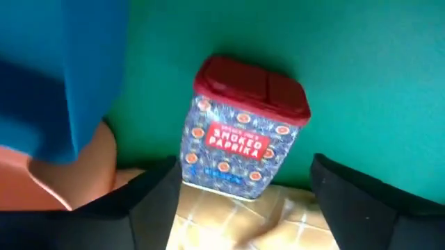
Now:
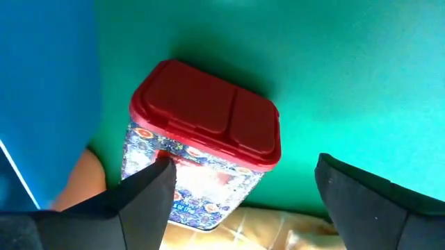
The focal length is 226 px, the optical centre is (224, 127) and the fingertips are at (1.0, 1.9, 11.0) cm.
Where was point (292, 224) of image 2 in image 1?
[287, 196]
